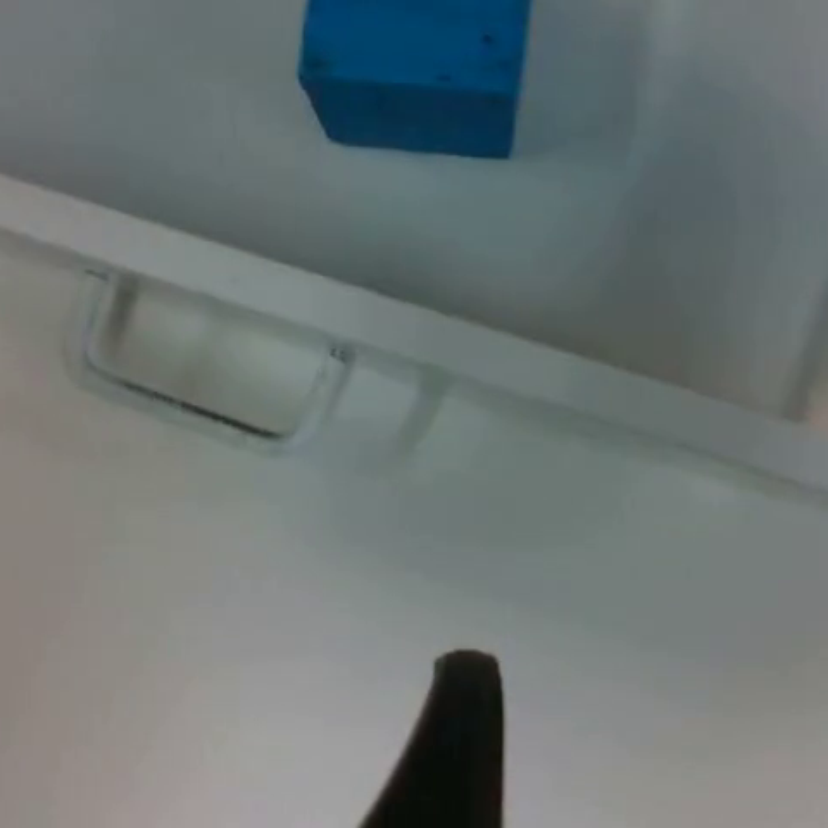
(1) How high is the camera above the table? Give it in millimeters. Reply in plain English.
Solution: The camera is at 289 millimeters.
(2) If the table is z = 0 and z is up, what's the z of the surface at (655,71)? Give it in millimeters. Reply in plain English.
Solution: Its height is 0 millimeters.
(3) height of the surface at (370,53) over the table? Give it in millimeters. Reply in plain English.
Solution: It's 56 millimeters up.
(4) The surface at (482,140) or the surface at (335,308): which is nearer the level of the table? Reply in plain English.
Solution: The surface at (482,140) is lower.
